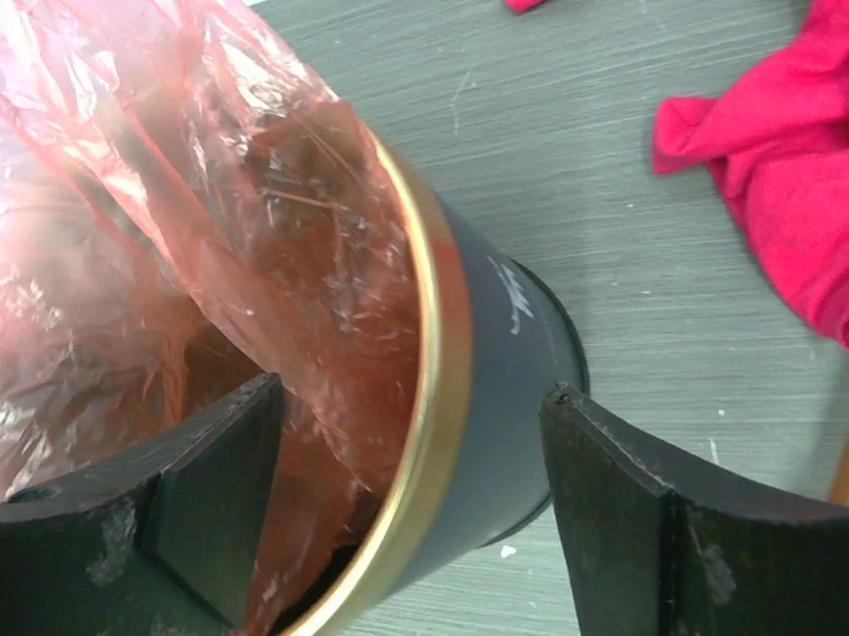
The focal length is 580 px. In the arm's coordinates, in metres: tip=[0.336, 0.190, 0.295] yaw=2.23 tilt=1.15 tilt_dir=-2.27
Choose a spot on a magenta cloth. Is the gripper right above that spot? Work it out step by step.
Magenta cloth: at (840, 144)
Going straight down, the gripper lands at: (435, 400)
Error right in the picture: about 0.170 m
Error up in the picture: about 0.171 m
Picture right, in the arm's axes = (cos(yaw), sin(yaw)) = (cos(2.23), sin(2.23)) = (-0.612, 0.790)
Picture up, in the arm's axes = (-sin(yaw), cos(yaw)) = (-0.790, -0.612)
Move = error right * picture right + error up * picture up = 0.170 * (-0.612, 0.790) + 0.171 * (-0.790, -0.612) = (-0.239, 0.030) m
New position = tip + move = (0.336, 0.190) + (-0.239, 0.030) = (0.097, 0.220) m
Length of the move = sqrt((-0.239)^2 + 0.030^2) = 0.241 m
Lined up (within 0.02 m)? 0.241 >= 0.02, so no
